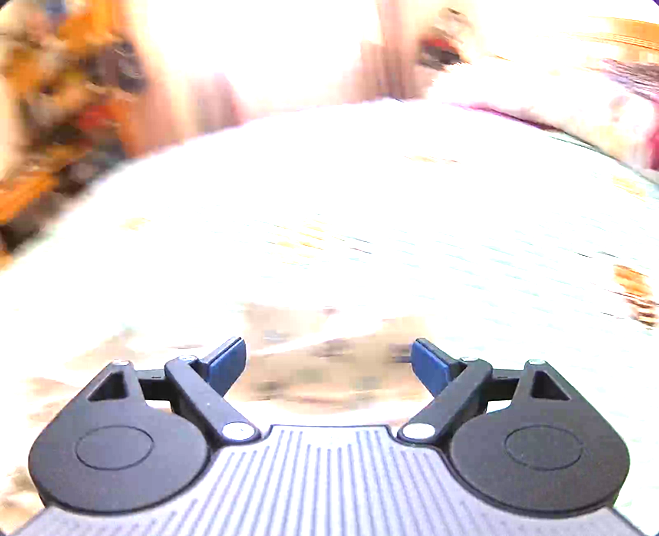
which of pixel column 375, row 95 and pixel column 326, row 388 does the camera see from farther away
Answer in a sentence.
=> As for pixel column 375, row 95 and pixel column 326, row 388, the farther away is pixel column 375, row 95.
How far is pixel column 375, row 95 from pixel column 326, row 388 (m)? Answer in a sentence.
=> The Euclidean distance from pixel column 375, row 95 to pixel column 326, row 388 measures 2.129 meters.
